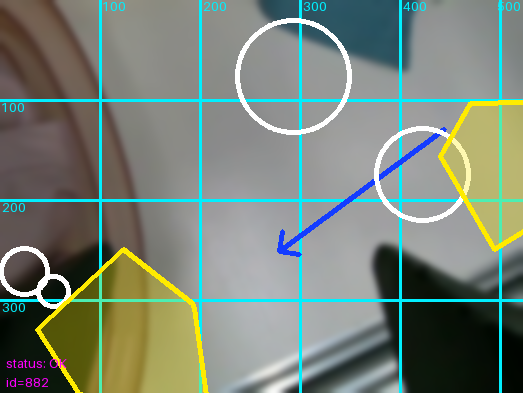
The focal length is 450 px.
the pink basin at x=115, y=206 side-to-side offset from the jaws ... 7 cm left
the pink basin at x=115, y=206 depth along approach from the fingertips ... 6 cm
